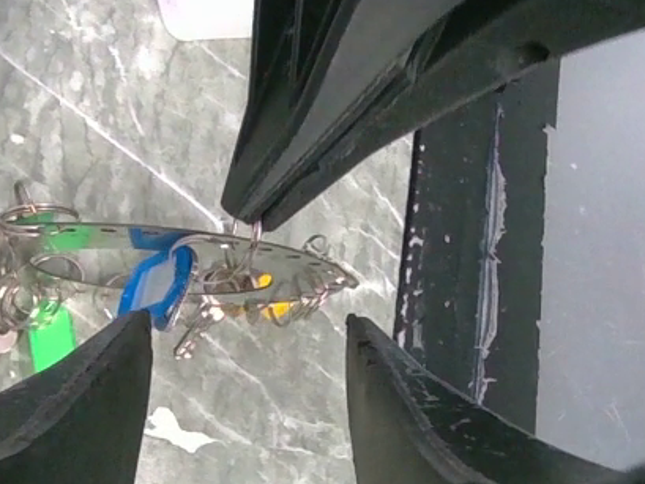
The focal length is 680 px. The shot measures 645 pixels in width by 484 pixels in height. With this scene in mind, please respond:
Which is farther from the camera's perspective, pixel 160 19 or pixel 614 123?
pixel 614 123

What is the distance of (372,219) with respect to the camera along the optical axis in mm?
404

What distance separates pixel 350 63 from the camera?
0.131 metres

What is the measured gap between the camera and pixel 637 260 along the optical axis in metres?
0.545

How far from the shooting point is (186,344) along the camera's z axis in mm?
321

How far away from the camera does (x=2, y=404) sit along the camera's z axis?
0.297 ft

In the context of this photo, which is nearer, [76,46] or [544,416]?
[76,46]

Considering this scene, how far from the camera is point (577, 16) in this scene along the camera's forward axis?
0.115 meters

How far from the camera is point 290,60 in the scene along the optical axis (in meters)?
0.151

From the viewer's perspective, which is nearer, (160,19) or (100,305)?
(100,305)

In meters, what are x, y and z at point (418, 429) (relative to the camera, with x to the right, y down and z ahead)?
(0.012, 0.023, 0.085)

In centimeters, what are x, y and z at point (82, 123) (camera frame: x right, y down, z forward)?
(-11.3, -5.6, 31.4)

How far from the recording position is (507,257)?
45.7cm

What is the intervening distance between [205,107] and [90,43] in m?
0.065

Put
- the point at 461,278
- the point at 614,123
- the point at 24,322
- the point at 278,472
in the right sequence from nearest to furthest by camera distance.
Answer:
the point at 24,322 → the point at 278,472 → the point at 461,278 → the point at 614,123

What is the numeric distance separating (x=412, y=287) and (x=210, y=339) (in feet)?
0.444

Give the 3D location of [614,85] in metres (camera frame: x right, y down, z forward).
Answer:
(0.235, -0.127, 0.568)

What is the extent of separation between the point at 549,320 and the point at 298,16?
14.77 inches

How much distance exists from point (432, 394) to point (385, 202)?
31.7 centimetres

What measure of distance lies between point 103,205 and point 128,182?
1.8cm

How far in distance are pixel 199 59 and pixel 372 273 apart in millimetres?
154

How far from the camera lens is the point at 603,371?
497 millimetres

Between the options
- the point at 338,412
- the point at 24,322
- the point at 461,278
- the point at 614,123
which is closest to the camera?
the point at 24,322
